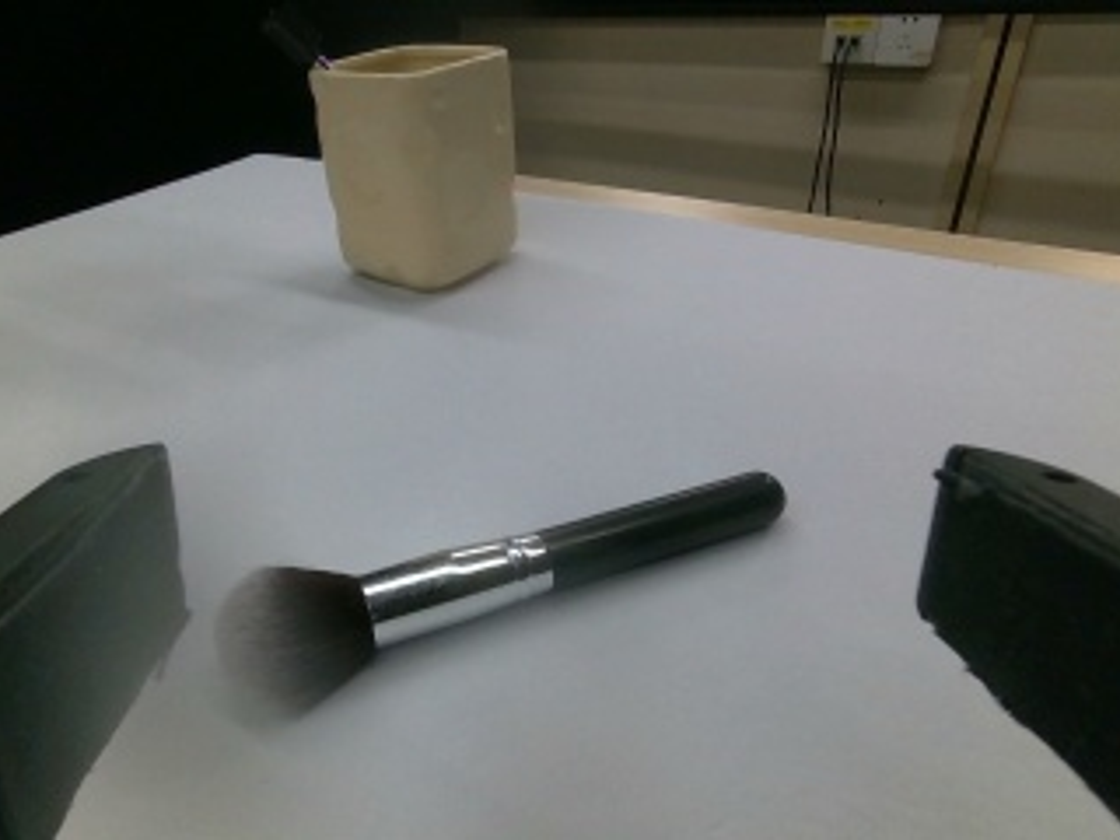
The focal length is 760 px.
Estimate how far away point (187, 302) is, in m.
0.416
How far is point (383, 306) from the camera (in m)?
0.392
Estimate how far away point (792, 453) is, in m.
0.260
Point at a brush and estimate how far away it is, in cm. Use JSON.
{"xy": [306, 621], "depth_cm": 18.4}
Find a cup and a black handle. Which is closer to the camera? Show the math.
Cup: at (411, 99), depth ≈ 34.3 cm
Black handle: at (645, 533), depth ≈ 21.4 cm
Depths: 21.4 < 34.3
Closer to the camera: black handle
